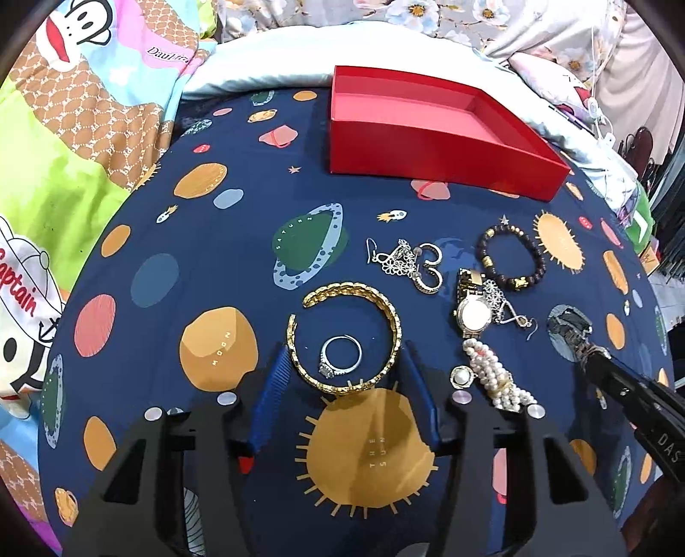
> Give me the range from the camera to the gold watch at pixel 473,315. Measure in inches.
5.2
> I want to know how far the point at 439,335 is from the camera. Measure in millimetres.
135
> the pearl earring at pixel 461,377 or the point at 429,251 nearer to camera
pearl earring at pixel 461,377
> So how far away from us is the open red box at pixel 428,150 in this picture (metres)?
0.181
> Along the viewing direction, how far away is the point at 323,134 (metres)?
0.245
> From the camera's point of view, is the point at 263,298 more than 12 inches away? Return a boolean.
False
